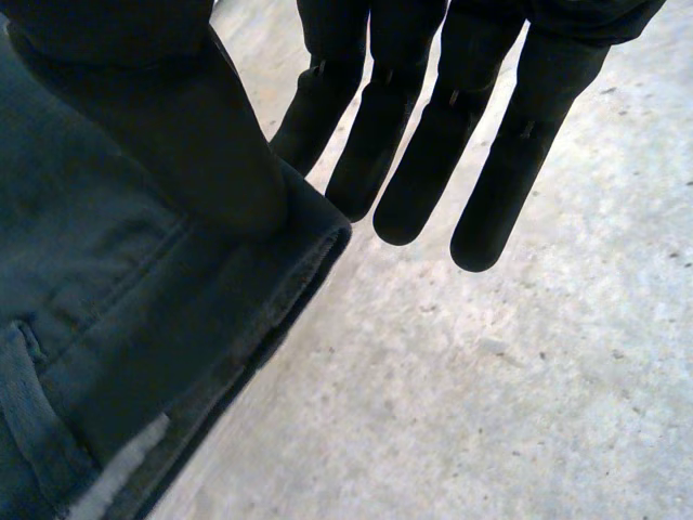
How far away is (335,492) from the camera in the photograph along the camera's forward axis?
641 millimetres

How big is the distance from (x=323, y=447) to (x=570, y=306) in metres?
0.42

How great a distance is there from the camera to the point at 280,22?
0.89 metres

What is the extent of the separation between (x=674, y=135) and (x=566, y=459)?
46.1cm

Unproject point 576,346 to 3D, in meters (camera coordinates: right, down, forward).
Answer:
(0.315, 0.121, 0.571)

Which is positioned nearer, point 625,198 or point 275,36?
point 625,198

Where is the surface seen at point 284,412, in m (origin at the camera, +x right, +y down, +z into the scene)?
(-0.096, 0.255, 0.697)

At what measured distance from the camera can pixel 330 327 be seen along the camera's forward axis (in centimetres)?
71.2

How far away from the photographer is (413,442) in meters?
0.62

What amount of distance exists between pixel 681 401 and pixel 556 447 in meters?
0.15

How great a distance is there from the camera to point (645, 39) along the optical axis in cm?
62.8

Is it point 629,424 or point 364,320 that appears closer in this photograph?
point 629,424

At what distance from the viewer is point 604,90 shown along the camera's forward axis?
0.64m

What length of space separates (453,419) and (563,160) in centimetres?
41.7

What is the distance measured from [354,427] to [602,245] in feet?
1.47

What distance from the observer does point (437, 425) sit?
612mm

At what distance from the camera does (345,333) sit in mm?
700

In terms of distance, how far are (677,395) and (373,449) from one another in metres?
0.40

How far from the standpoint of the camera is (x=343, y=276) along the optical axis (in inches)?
28.84

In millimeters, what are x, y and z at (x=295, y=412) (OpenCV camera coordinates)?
(-77, 252, 691)
